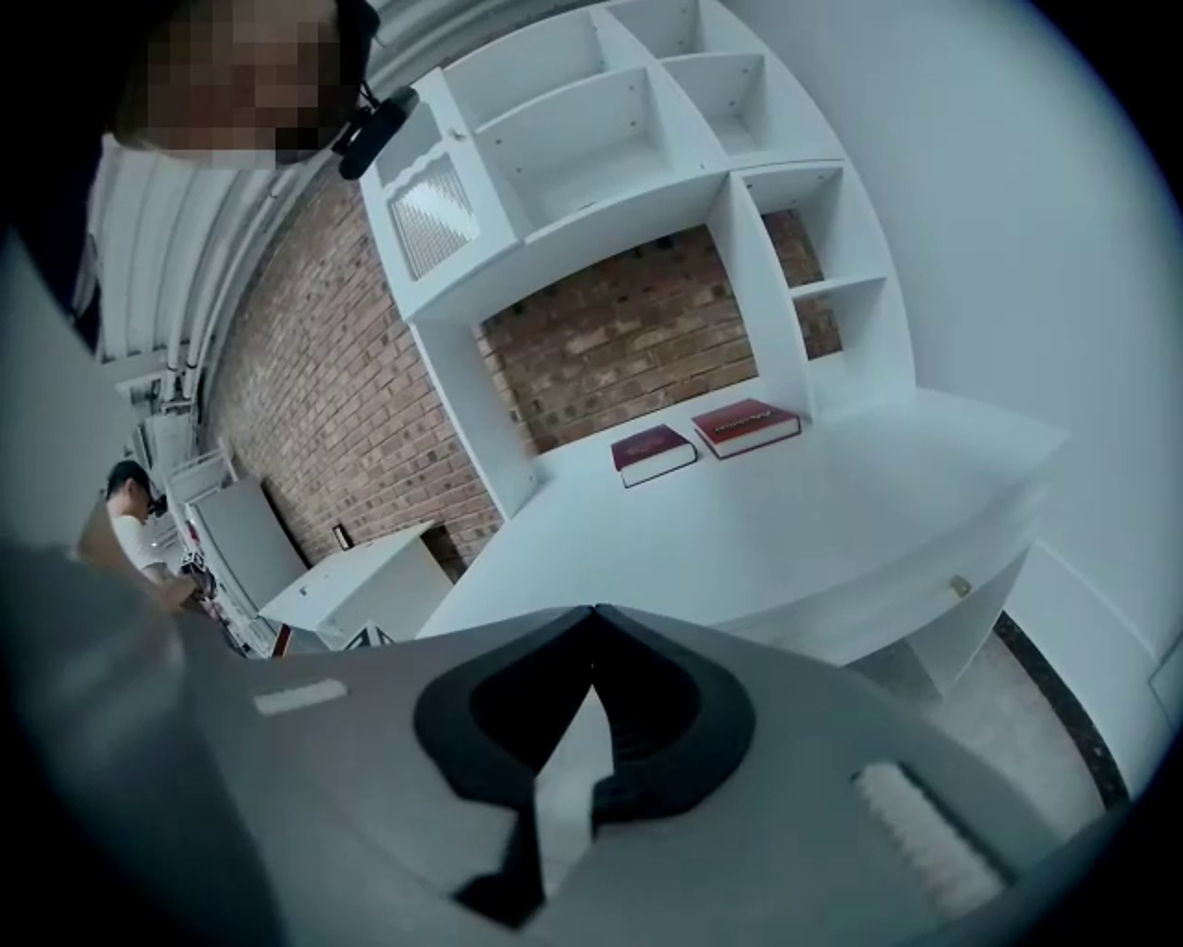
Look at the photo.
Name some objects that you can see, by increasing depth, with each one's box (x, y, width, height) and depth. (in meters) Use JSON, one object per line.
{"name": "red hardcover book", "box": [693, 400, 109, 59], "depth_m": 0.512}
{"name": "red hardcover book", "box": [612, 425, 85, 61], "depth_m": 0.545}

